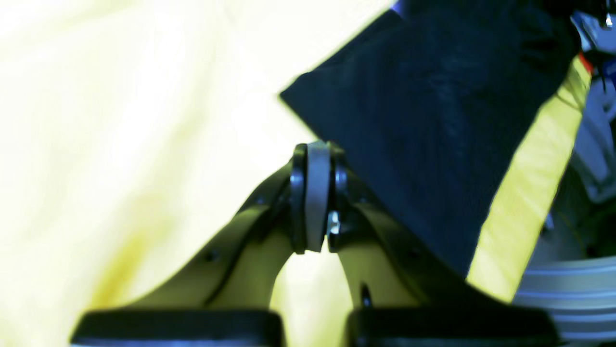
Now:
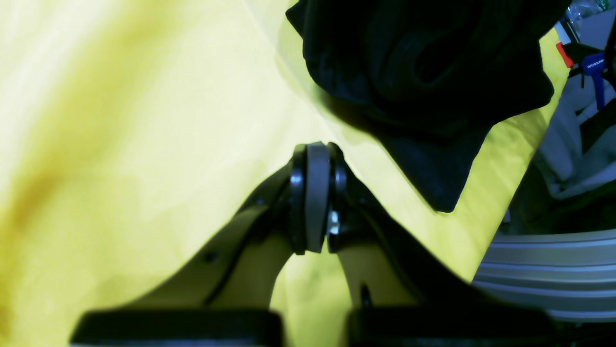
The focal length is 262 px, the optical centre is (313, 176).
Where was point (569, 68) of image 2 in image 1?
[590, 76]
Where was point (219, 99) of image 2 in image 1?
[255, 162]
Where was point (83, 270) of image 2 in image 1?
hidden
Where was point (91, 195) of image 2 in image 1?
[158, 262]
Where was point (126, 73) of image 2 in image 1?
[178, 151]
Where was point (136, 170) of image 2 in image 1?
[192, 236]
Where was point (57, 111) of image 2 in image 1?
[127, 192]
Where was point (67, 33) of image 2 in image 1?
[130, 123]
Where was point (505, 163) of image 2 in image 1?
[530, 186]
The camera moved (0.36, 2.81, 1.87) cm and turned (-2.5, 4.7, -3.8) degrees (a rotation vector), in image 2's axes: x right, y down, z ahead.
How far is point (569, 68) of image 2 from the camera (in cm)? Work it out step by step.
Match in image 1: (590, 76)
Lens distortion: too large to triangulate
Depth ≈ 44.7 cm
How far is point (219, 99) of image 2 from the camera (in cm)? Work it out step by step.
Match in image 1: (255, 162)
Lens distortion: small
Corrected for the turn = (255, 162) rotated by (2.5, -4.7, 3.8) degrees = (233, 145)
Shift in y = 145 − 99 = 46 px
Pixels from centre = 145 − 176 = -31 px
Depth = (focal length × move down − pixels from centre × move ahead) / shift = (262 × 2.81 − (-31) × 1.87) / 46 = (736.22 − (-57.97)) / 46 = 794.19 / 46 = 17.3 cm
